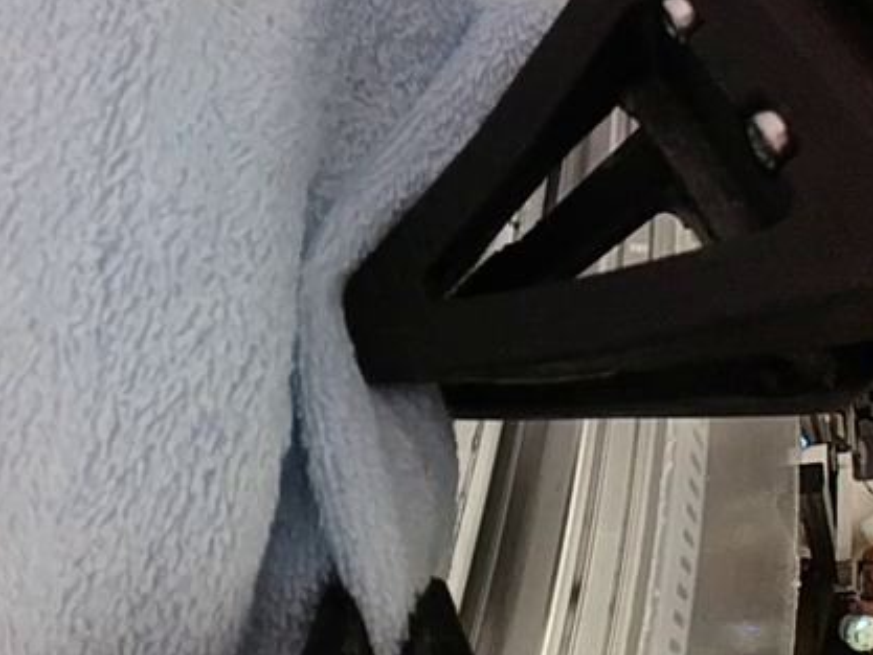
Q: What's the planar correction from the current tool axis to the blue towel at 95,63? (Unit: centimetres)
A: You'd move 3.3 centimetres to the left and 7.4 centimetres up.
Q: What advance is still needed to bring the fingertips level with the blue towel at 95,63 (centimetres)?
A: 1.3 centimetres.
